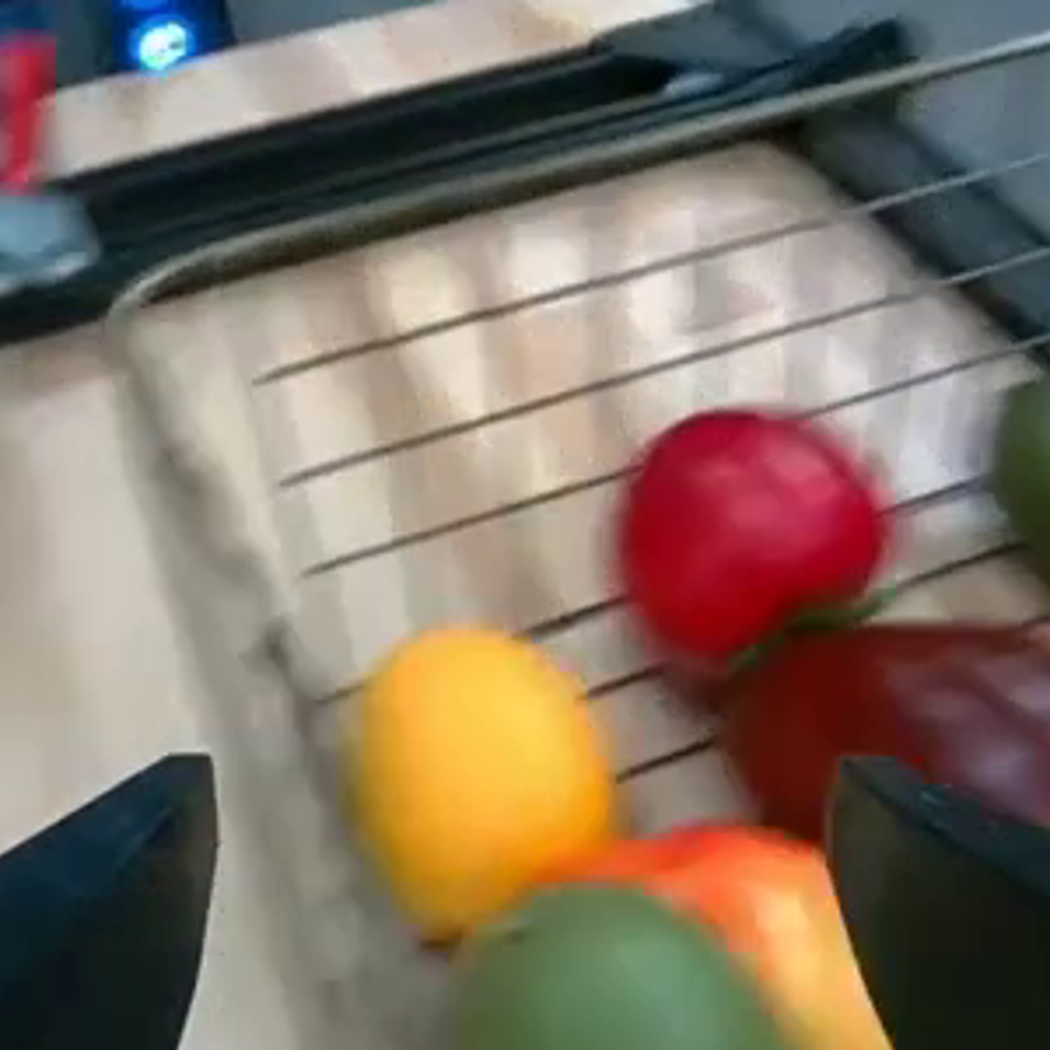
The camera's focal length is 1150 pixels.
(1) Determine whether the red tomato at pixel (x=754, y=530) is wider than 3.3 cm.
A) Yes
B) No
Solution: A
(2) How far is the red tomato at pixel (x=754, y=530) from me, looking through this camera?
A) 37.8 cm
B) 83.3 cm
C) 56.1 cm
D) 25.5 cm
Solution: D
